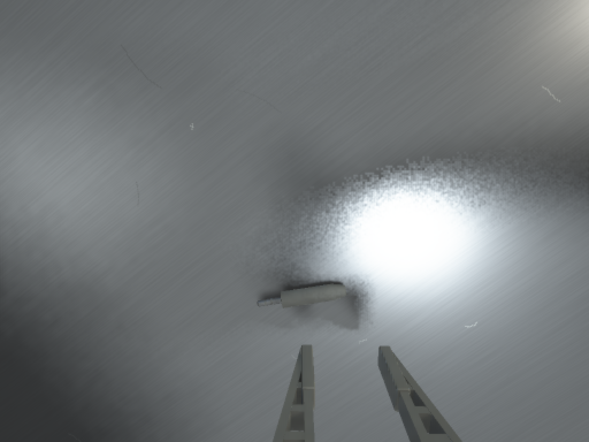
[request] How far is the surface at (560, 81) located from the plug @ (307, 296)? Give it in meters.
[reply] 0.174 meters.
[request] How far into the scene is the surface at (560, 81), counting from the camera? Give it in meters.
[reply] 0.169 meters.
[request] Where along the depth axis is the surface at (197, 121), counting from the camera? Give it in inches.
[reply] 6.8 inches.
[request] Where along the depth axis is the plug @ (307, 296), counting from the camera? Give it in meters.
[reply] 0.179 meters.
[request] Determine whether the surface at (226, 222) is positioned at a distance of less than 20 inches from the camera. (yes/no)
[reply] Yes.
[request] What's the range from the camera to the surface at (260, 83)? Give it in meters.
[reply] 0.171 meters.
